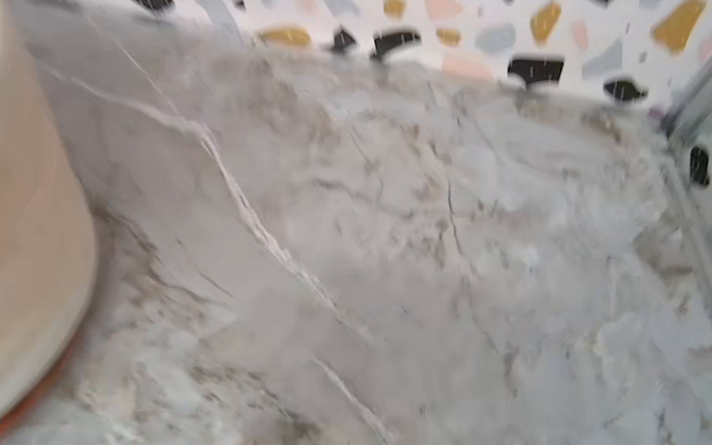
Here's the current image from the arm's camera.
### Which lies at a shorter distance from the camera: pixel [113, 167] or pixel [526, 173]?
pixel [113, 167]

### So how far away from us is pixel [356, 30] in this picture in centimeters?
48.9 centimetres

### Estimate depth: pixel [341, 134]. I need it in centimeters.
42.2 centimetres

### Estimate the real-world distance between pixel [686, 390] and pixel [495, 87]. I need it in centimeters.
29.4 centimetres

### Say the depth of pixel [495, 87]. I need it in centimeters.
49.2 centimetres

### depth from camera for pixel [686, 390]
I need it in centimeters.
33.9 centimetres

